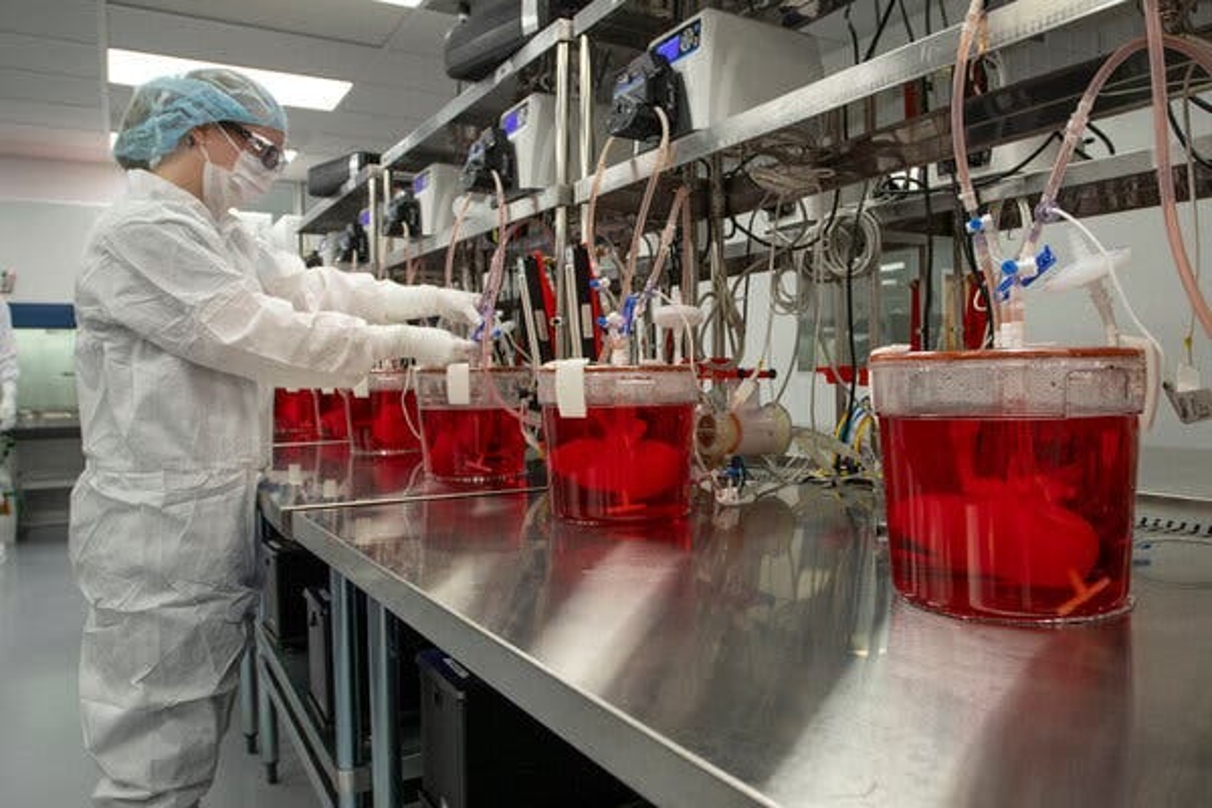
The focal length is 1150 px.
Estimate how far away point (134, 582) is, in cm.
182.0
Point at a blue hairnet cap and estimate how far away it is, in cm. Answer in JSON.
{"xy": [190, 112], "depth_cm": 196.1}
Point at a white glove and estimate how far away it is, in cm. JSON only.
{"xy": [421, 344], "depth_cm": 194.4}
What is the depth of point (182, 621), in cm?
183.0
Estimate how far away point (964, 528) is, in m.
1.150
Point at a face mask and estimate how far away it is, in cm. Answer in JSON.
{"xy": [233, 180], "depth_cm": 201.9}
